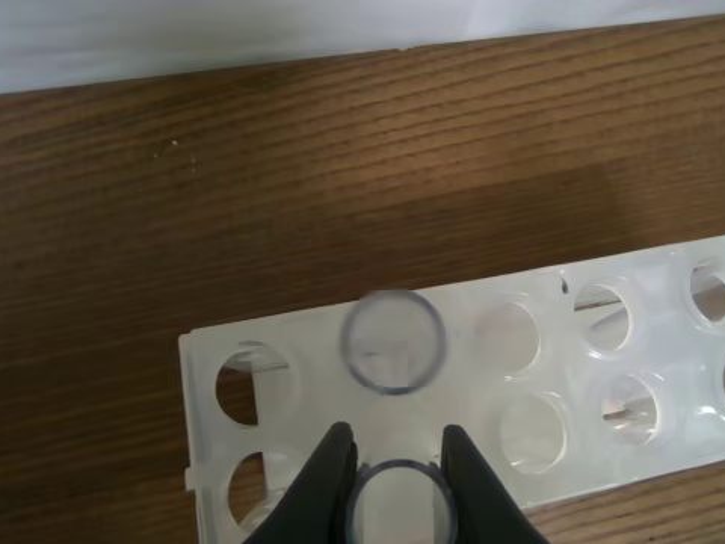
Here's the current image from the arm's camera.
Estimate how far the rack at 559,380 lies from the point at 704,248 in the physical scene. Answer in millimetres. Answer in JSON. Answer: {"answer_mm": 54}
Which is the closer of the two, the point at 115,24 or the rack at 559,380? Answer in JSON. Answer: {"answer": "rack at 559,380"}
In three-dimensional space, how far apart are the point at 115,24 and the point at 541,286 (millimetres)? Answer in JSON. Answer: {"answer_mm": 205}
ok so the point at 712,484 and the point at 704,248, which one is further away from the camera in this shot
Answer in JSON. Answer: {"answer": "point at 712,484"}
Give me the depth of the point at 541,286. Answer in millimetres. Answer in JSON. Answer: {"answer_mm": 120}
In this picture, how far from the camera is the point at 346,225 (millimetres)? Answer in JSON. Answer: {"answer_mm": 219}
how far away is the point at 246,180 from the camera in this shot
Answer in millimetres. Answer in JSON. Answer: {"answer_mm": 225}
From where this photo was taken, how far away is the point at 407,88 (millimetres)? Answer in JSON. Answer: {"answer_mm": 239}
